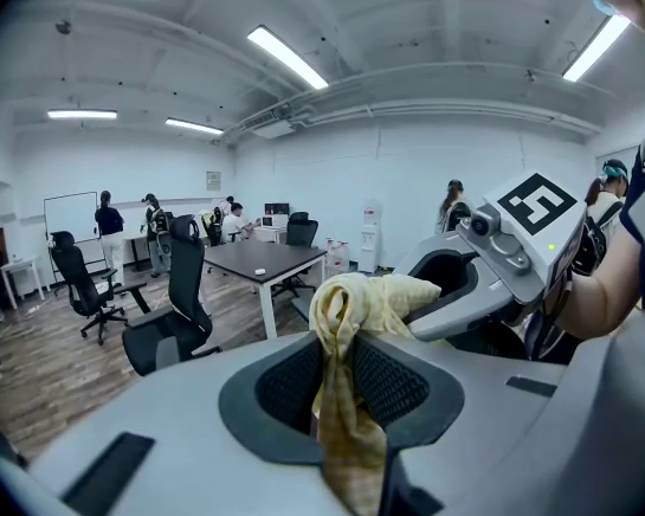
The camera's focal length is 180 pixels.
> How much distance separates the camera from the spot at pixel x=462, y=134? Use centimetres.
216.3
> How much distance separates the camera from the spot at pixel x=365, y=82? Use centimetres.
235.8
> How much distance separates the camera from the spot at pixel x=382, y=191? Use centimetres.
313.2
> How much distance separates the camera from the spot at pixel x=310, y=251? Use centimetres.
177.4
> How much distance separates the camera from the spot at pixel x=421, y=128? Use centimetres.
248.4
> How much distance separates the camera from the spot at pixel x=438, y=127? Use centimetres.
233.2
